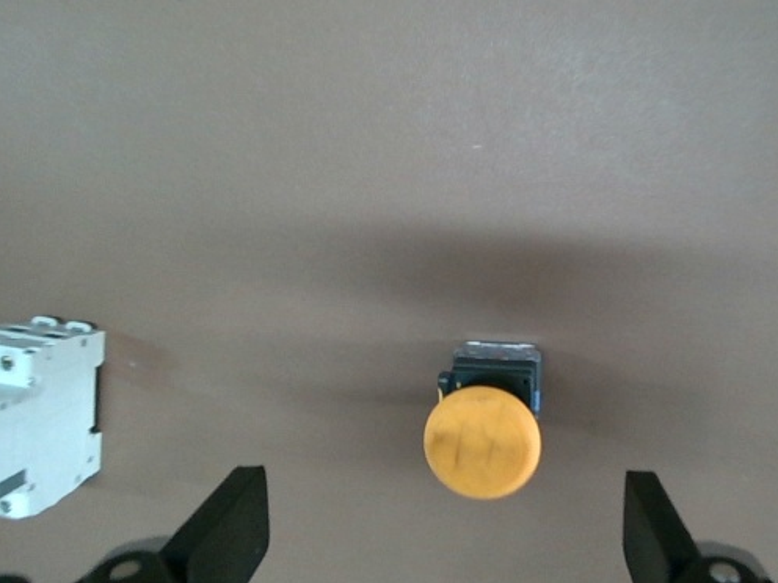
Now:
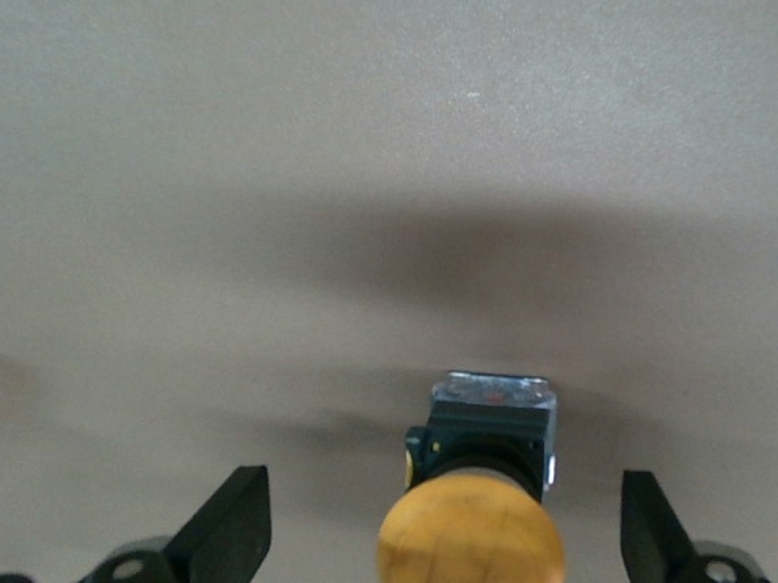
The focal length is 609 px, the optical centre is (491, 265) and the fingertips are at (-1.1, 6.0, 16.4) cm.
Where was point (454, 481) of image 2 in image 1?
[470, 390]
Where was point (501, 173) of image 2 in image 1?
[498, 199]
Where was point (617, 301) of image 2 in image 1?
[584, 289]
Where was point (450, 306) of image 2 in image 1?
[464, 296]
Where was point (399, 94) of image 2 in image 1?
[425, 147]
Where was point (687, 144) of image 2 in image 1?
[626, 176]
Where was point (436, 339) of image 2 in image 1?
[455, 320]
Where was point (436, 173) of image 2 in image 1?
[453, 200]
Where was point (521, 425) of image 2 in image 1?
[515, 369]
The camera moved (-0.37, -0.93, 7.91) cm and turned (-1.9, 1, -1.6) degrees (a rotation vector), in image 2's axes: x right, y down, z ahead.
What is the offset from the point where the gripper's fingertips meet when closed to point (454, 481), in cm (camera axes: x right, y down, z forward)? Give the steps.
In image 1: (470, 390)
Lens distortion: small
Corrected for the turn = (470, 390) rotated by (1.9, -1, 1.6) degrees = (456, 368)
Disparity in y = 368 - 481 = -113 px
Pixels from centre = 368 - 265 = 103 px
Depth = (focal length · move down - pixels from centre · move ahead) / disparity = (609 · (-0.93) - 103 · 7.91) / (-113) = (-566.37 - 814.73) / (-113) = -1381.1 / (-113) = 12.2 cm
Right of the camera = (x - centre x) · depth / focal length = (454 - 491) · 12.2 / 609 = -0.7 cm
Down from the camera = (y - centre y) · depth / focal length = (481 - 265) · 12.2 / 609 = 4.3 cm
From the fingertips = (right, down, depth) - fingertips = (-0.7, 4.3, 12.2) - (-1.1, 6.0, 16.4) = (0.4, -1.7, -4.2) cm
Between the fingers? no
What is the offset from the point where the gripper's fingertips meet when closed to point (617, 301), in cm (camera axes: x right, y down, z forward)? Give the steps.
In image 1: (584, 289)
Lens distortion: small
Corrected for the turn = (584, 289) rotated by (1.9, -1, 1.6) degrees = (573, 271)
Disparity in x = 573 - 617 = -44 px
Pixels from centre = 573 - 491 = 82 px
Depth = (focal length · move right - pixels from centre · move ahead) / disparity = (609 · (-0.37) - 82 · 7.91) / (-44) = (-225.33 - 648.62) / (-44) = -873.95 / (-44) = 19.9 cm
Right of the camera = (x - centre x) · depth / focal length = (617 - 491) · 19.9 / 609 = 4.1 cm
Down from the camera = (y - centre y) · depth / focal length = (301 - 265) · 19.9 / 609 = 1.2 cm
From the fingertips = (right, down, depth) - fingertips = (4.1, 1.2, 19.9) - (-1.1, 6.0, 16.4) = (5.2, -4.8, 3.5) cm
Between the fingers? no
